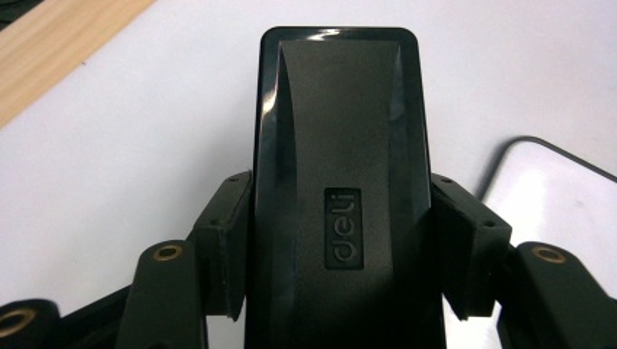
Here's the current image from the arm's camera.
**depth from camera for the surface at x=416, y=185
I need it in centimetres. Roughly is fine.**
8 centimeters

**For this image, determine the depth of the wooden strip at x=51, y=50. I need it in centimetres. Roughly is fine.**
22 centimeters

**Need depth of the surface at x=189, y=226 from the camera. I need it in centimetres. Roughly is fine.**
17 centimeters

**In this picture, how far from the camera is the surface at x=329, y=89 (centimetres)? Roughly is fine.**
9 centimeters

**Please compare the surface at x=585, y=74 and the surface at x=447, y=215 and say which is nearer to the camera.**
the surface at x=447, y=215

**From where this photo was taken, how far away is the surface at x=533, y=38 (centimetres)? Roughly is fine.**
22 centimeters

**Depth reading at the surface at x=290, y=239 (centimetres)? Roughly is fine.**
8 centimeters

